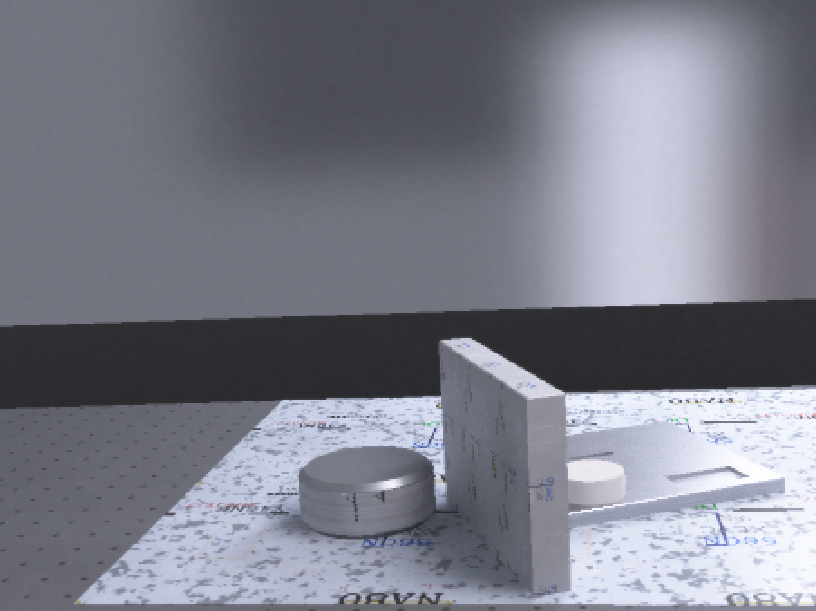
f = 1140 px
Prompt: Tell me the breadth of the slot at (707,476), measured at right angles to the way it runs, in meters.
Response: 0.026

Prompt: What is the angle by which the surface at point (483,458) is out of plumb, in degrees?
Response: 0

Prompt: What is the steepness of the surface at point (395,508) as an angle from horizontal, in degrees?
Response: 90

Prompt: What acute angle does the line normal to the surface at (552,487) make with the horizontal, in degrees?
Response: 0

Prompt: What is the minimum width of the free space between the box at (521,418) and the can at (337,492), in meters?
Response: 0.011

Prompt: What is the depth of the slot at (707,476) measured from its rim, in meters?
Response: 0.003

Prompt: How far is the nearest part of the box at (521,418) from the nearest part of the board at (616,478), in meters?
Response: 0.015

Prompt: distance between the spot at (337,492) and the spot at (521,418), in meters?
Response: 0.151

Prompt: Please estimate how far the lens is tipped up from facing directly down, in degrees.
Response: 81

